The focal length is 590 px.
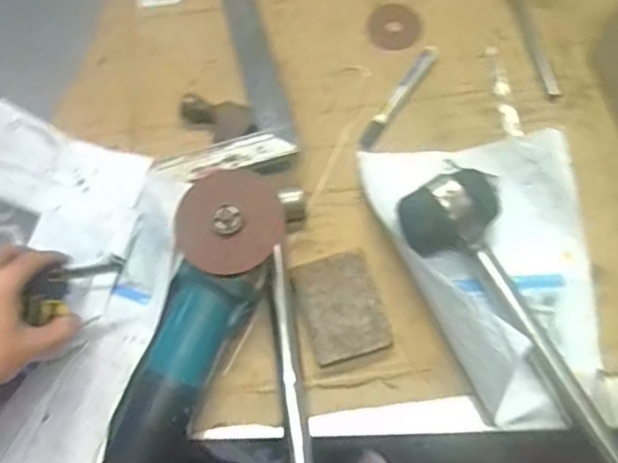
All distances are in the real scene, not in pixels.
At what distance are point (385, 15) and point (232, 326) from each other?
408 mm

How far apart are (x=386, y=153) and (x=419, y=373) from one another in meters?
0.23

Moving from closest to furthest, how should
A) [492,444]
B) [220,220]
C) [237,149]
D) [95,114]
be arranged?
[220,220] < [237,149] < [95,114] < [492,444]

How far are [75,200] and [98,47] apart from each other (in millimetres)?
204

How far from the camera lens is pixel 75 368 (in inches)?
21.95

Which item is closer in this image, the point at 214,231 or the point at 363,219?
the point at 214,231

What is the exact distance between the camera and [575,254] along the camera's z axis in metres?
0.56

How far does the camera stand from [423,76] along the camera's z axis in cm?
65.5

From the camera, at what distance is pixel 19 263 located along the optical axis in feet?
1.62

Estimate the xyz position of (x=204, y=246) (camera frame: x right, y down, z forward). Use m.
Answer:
(-0.092, 0.014, 0.523)

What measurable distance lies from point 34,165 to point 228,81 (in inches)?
8.84

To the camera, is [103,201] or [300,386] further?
[103,201]

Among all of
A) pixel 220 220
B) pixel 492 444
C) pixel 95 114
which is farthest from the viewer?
pixel 492 444

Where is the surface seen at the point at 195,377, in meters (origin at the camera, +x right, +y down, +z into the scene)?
(-0.098, 0.126, 0.513)

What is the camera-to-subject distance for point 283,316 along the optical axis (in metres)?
0.55

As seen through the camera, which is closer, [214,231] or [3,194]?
[214,231]

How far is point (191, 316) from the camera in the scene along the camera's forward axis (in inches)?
20.52

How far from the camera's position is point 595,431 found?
509 mm

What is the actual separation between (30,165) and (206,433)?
1.061 feet

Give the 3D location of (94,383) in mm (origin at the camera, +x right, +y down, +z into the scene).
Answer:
(-196, 138, 541)

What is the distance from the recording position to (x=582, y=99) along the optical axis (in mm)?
640

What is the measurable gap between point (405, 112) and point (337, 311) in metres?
0.23

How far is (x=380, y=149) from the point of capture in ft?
2.06
